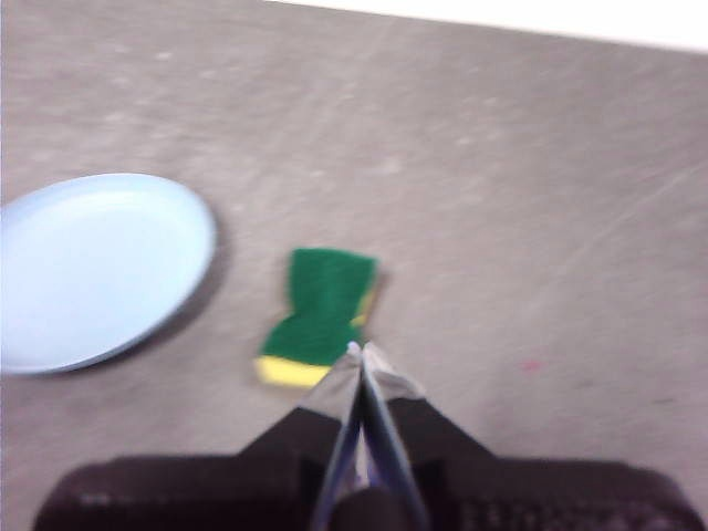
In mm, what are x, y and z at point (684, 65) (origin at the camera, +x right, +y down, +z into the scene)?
(411, -254, 638)

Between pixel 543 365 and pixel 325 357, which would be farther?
pixel 543 365

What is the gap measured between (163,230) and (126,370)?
0.435ft

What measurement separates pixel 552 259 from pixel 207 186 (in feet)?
1.07

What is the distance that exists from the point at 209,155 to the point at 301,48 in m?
0.25

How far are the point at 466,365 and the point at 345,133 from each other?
0.30 meters

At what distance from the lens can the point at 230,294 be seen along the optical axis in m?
0.40

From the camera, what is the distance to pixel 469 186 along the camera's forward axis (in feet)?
1.59

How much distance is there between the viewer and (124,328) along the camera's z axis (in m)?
0.37

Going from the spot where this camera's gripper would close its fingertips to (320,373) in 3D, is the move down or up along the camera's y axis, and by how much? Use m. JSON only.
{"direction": "down", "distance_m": 0.045}

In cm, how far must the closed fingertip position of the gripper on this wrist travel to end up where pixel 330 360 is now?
19.4

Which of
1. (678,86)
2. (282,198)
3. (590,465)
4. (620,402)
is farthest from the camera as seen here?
(678,86)

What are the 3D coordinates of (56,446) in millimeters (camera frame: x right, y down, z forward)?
(-194, 116, 318)

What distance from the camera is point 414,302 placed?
0.39 m

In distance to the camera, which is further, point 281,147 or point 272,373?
point 281,147

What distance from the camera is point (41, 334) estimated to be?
36.5cm

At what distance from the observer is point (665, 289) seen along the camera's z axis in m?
0.40

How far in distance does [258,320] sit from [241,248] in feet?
0.26

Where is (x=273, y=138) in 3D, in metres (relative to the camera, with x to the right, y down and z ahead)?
(-0.096, -0.135, 0.539)

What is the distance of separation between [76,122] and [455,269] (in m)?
0.45

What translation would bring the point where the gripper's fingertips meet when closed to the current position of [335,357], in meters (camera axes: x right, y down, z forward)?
(-0.018, 0.035, 0.191)

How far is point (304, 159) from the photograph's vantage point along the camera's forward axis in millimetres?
513

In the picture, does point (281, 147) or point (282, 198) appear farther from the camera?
point (281, 147)

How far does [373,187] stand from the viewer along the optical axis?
0.48 metres

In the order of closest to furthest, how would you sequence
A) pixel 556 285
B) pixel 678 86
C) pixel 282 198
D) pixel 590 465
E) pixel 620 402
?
pixel 590 465 < pixel 620 402 < pixel 556 285 < pixel 282 198 < pixel 678 86

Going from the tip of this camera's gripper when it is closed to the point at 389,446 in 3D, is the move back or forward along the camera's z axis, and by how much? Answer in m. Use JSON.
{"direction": "back", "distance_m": 0.044}

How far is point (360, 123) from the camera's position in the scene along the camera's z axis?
0.56m
